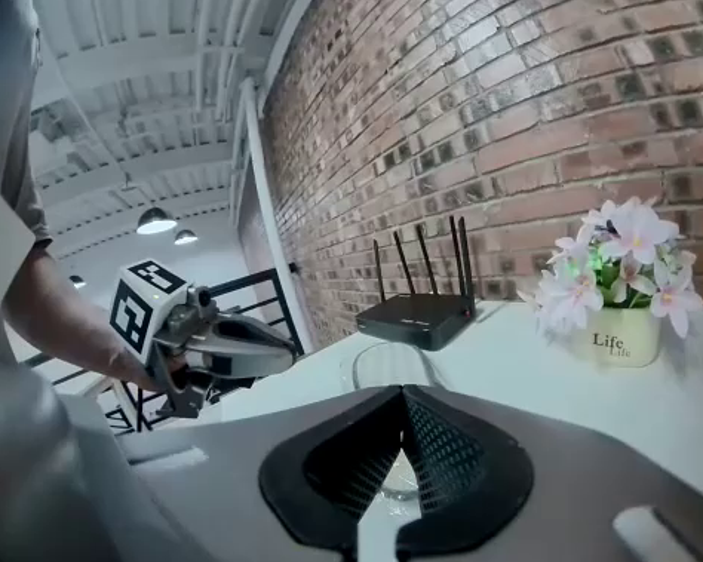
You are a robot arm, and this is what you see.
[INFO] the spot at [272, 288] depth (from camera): 1.92 m
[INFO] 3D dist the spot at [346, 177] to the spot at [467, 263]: 0.68 m
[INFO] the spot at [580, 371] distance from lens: 0.18 m
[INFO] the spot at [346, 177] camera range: 0.88 m
